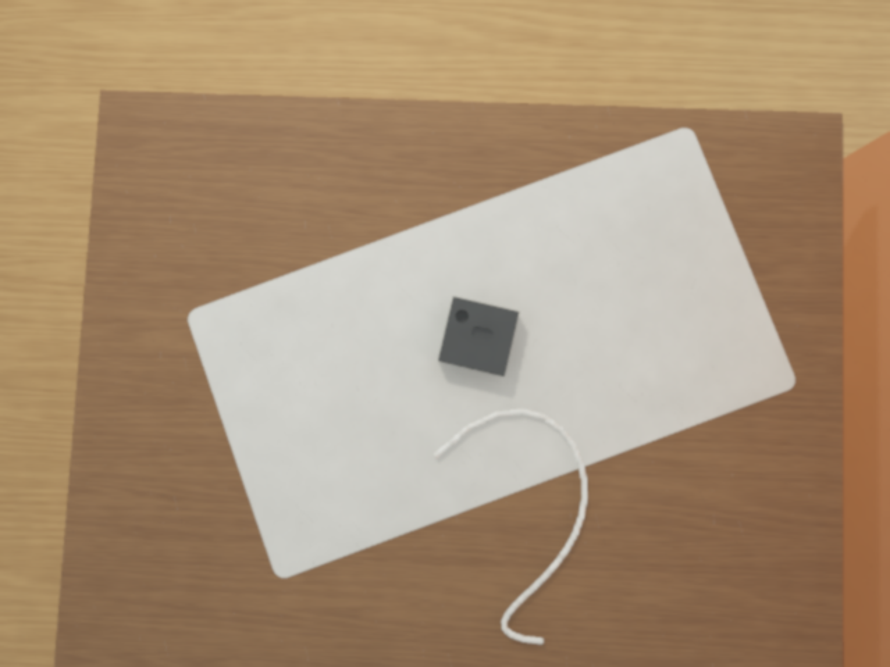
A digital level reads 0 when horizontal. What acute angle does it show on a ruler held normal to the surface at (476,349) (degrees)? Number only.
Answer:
90
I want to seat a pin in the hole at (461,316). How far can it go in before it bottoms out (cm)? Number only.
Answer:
0.9
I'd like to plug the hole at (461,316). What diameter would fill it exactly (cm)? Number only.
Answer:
1.5
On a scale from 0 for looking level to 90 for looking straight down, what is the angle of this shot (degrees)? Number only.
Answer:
86
